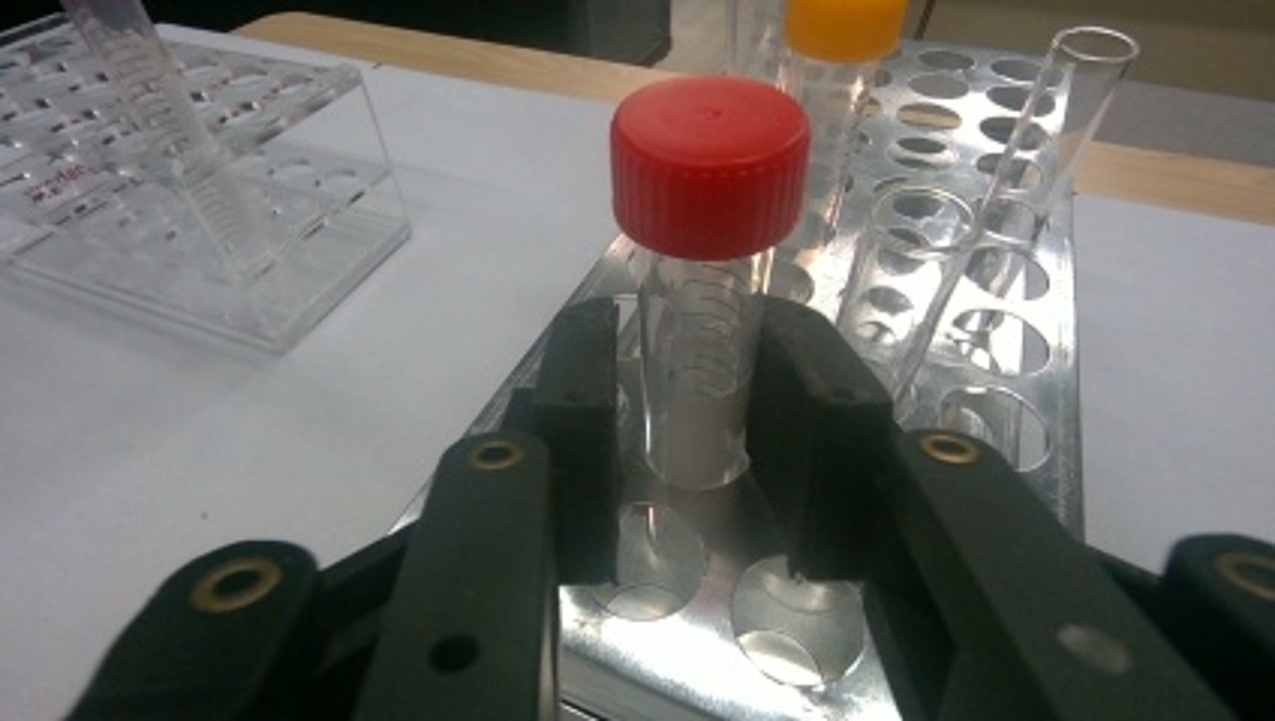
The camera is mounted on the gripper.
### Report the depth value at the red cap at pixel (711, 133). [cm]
6.5 cm

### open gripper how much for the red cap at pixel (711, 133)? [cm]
2.0 cm

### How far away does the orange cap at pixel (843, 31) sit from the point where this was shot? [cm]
11.3 cm

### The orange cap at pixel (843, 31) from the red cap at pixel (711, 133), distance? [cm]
6.6 cm

